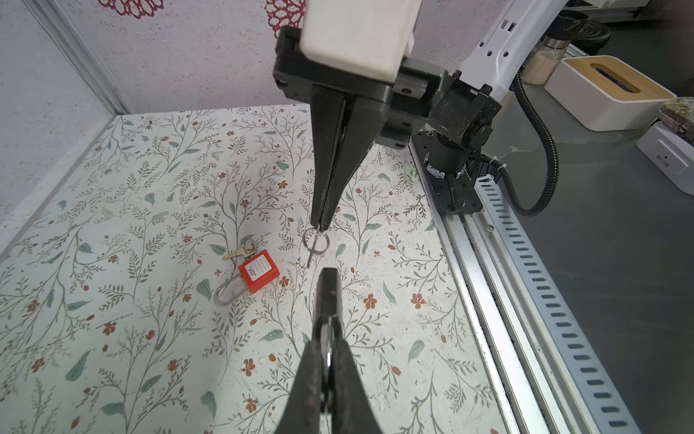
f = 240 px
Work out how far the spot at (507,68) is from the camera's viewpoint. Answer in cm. 30.5cm
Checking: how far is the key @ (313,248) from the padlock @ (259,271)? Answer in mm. 85mm
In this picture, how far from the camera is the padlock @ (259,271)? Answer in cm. 33.8cm
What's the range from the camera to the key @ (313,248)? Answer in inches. 14.8in
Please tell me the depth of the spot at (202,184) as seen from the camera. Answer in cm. 46.9cm
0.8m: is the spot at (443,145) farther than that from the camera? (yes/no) no
